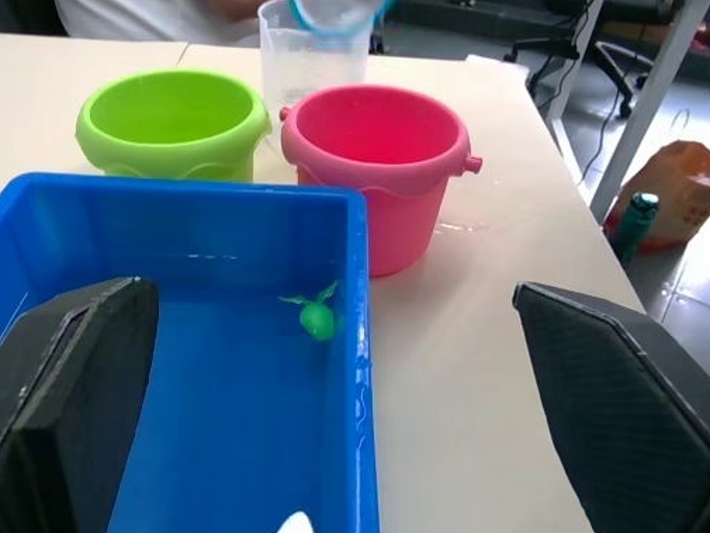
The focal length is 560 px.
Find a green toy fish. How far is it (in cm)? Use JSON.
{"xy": [317, 317], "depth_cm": 28.8}
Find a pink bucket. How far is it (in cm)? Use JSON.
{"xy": [385, 142], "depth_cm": 39.7}
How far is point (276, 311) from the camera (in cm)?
31.3
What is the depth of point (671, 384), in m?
0.062
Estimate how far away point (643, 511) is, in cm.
6.5
